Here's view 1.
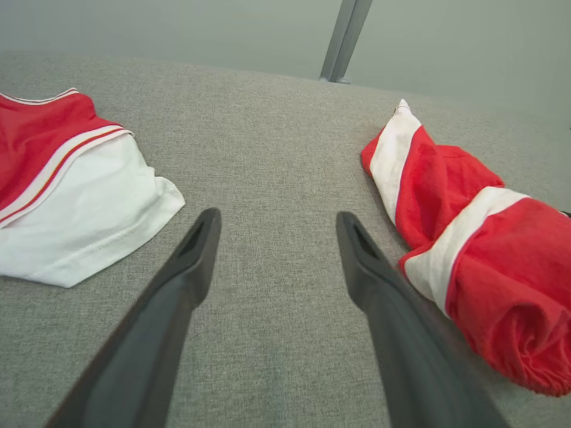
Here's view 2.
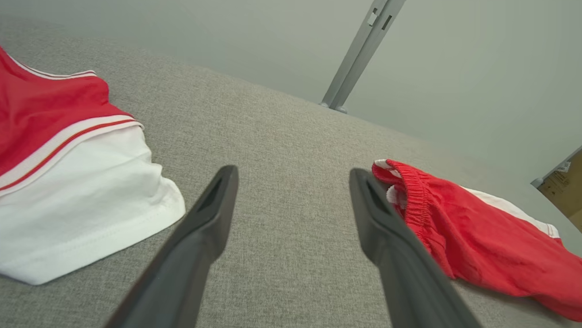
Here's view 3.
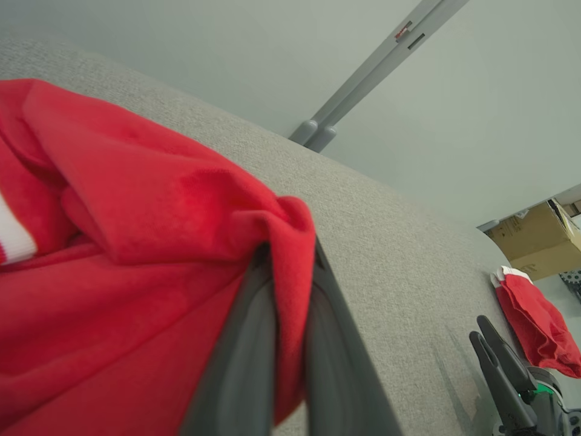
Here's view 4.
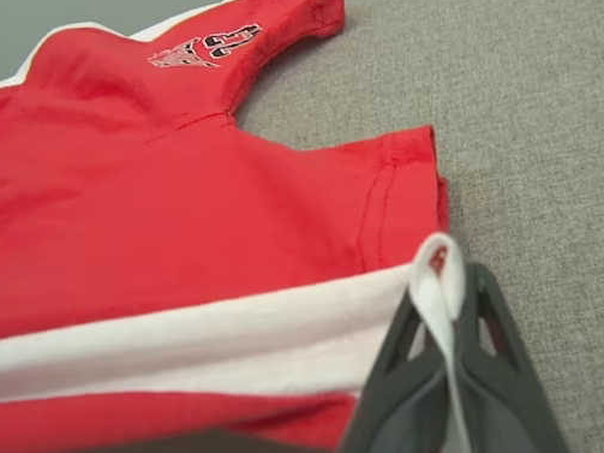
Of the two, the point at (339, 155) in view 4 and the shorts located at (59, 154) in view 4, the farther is the shorts located at (59, 154) in view 4.
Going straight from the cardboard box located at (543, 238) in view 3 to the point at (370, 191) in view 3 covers 112 cm.
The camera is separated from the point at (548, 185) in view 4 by 17 cm.
